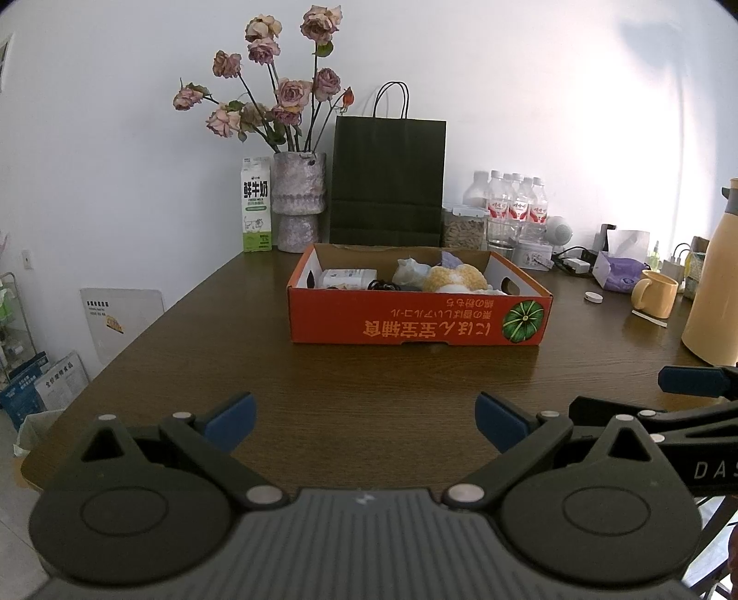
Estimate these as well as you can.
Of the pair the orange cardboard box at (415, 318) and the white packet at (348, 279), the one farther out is the white packet.
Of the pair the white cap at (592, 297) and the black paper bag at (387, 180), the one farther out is the black paper bag.
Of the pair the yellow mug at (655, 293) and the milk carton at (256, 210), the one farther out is the milk carton.
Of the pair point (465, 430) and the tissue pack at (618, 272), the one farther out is the tissue pack at (618, 272).
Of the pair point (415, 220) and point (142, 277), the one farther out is point (142, 277).
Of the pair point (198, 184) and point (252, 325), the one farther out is point (198, 184).
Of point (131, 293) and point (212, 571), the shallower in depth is point (212, 571).
